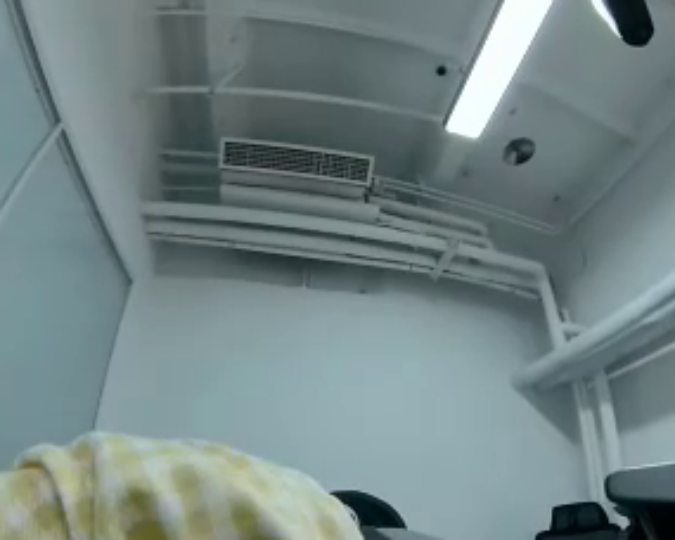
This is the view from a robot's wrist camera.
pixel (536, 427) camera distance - 7.6 feet
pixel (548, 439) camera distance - 7.4 feet
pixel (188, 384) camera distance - 6.3 feet
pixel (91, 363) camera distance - 4.9 feet
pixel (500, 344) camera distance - 8.8 feet
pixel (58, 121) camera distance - 3.8 feet
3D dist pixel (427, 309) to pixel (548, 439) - 4.5 feet
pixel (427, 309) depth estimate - 9.0 feet
